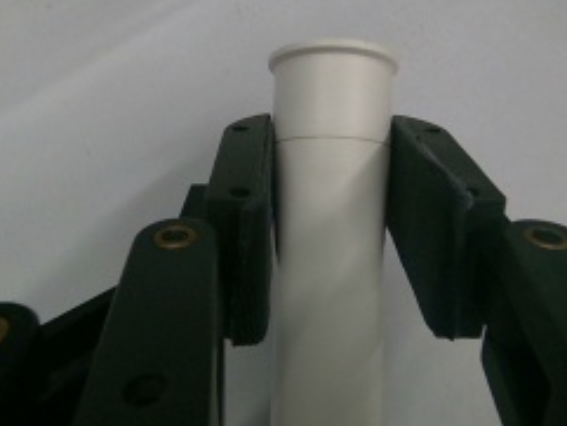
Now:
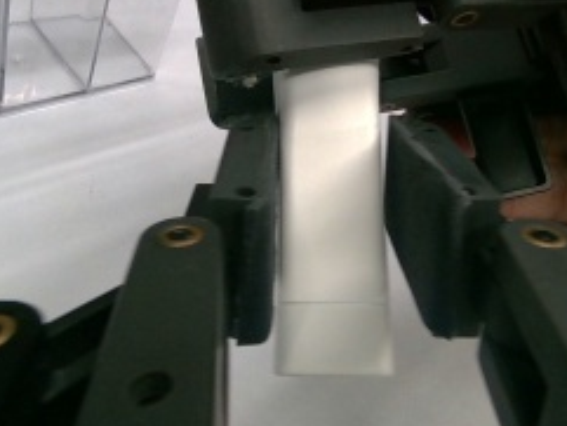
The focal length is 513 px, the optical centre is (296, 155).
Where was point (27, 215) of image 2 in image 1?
[171, 54]
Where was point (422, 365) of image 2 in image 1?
out of view
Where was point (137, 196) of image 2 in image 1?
[297, 7]
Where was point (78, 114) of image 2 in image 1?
out of view
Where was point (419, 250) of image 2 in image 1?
on the gripper
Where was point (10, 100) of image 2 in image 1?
out of view
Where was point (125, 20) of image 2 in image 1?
out of view
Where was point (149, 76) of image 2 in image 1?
out of view
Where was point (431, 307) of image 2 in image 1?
on the gripper
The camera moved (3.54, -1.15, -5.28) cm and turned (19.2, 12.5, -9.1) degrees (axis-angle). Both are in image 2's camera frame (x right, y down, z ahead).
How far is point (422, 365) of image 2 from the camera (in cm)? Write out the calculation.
Same point in image 1: out of view, so can't triangulate
Depth by eye ≈ 22.6 cm
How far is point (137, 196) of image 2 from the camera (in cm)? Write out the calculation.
Same point in image 1: (297, 7)
Lens distortion: small
Without the rotation = (297, 7) rotated by (-19.2, -12.5, 9.1) degrees = (195, 175)
Parallax in x = 195 - 137 = 58 px
Pixels from centre = 195 - 296 = -101 px
Depth = (focal length × move right - pixels from centre × move ahead) / parallax = (513 × 3.54 - (-101) × (-5.28)) / 58 = (1816.02 - 533.28) / 58 = 1282.74 / 58 = 22.1 cm
